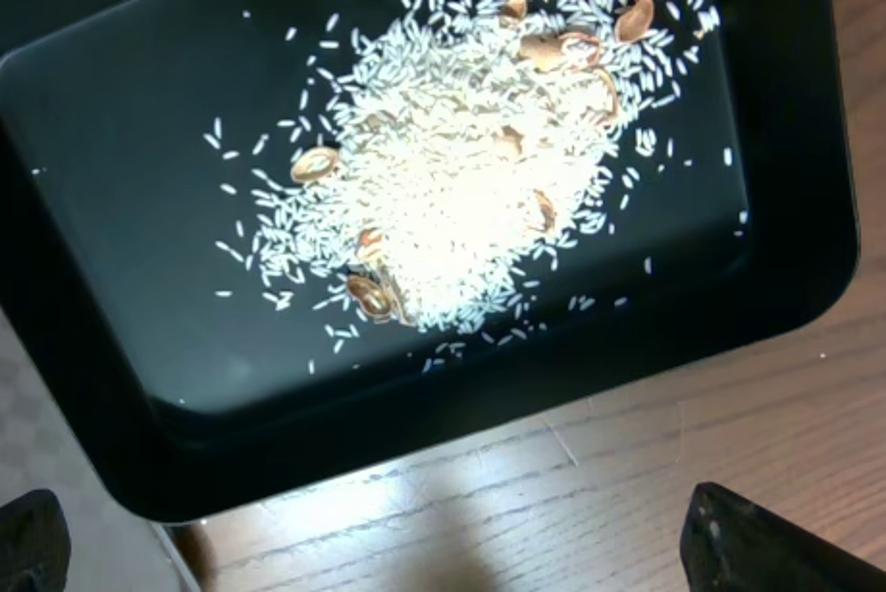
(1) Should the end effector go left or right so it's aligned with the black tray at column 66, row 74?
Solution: left
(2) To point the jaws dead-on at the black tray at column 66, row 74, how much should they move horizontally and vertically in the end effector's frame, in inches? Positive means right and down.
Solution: [-4.2, -2.2]
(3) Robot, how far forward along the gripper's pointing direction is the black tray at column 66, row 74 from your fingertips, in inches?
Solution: 6.4
